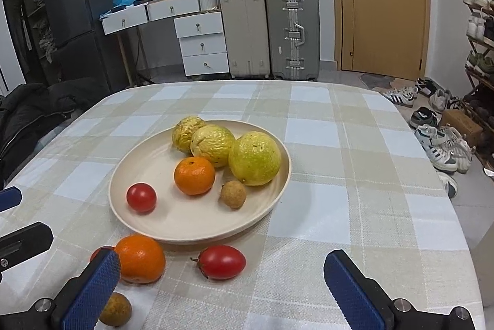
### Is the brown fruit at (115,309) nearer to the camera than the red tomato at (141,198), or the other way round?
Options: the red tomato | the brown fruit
the brown fruit

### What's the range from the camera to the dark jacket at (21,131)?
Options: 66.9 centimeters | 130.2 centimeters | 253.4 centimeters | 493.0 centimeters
66.9 centimeters

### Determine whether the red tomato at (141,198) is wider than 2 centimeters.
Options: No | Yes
Yes

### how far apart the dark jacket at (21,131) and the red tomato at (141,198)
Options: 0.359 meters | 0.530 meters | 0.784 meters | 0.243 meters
0.784 meters

